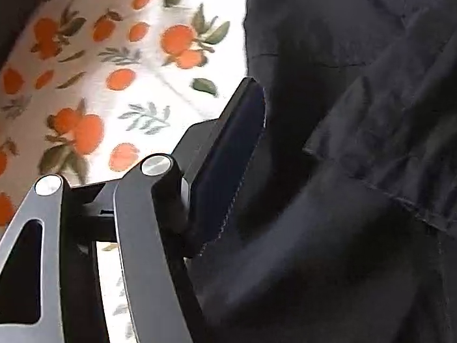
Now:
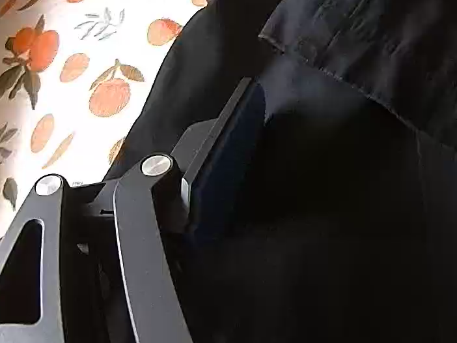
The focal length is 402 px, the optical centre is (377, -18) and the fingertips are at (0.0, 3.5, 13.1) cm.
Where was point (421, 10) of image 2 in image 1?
[443, 126]
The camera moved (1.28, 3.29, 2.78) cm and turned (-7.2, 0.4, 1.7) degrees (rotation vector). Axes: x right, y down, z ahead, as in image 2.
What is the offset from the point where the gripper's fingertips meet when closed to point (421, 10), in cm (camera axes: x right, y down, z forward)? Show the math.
Match in image 1: (443, 126)
Lens distortion: too large to triangulate
Depth ≈ 14.0 cm
Right of the camera = (x - centre x) * depth / focal length = (421 - 377) * 14.0 / 402 = 1.5 cm
Down from the camera = (y - centre y) * depth / focal length = (10 - (-18)) * 14.0 / 402 = 1.0 cm
From the fingertips = (right, down, depth) - fingertips = (1.5, 1.0, 14.0) - (0.0, 3.5, 13.1) = (1.5, -2.5, 0.9) cm
Between the fingers? no
